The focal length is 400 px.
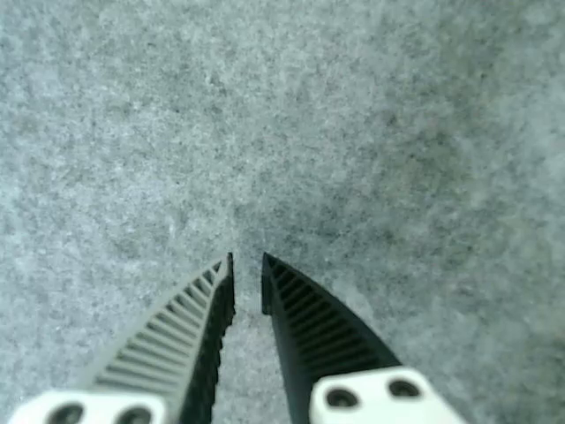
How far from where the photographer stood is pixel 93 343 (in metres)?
0.166

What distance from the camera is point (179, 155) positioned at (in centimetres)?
14.8

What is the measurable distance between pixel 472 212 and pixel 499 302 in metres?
0.036

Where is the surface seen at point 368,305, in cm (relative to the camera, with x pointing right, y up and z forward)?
(3.6, -3.6, 15.3)

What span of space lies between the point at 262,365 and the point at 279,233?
0.176 feet

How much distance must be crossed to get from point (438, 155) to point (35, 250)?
157 mm

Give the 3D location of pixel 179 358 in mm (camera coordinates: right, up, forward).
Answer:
(-19, -30, 82)

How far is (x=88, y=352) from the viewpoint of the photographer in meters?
0.166

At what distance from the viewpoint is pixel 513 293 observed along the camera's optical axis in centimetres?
14.8

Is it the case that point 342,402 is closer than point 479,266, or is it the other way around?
point 342,402

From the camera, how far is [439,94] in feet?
0.447

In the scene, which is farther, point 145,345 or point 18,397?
point 18,397

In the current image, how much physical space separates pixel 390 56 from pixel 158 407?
123 mm

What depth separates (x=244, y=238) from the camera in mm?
153

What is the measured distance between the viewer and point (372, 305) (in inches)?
6.01

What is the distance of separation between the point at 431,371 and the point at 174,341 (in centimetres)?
11.1

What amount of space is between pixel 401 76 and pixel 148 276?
0.119 m

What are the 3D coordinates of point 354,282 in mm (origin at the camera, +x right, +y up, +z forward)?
(30, -27, 152)

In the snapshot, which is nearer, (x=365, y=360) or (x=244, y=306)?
(x=365, y=360)

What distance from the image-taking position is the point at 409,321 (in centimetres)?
15.3

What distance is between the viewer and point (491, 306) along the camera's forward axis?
0.488 feet
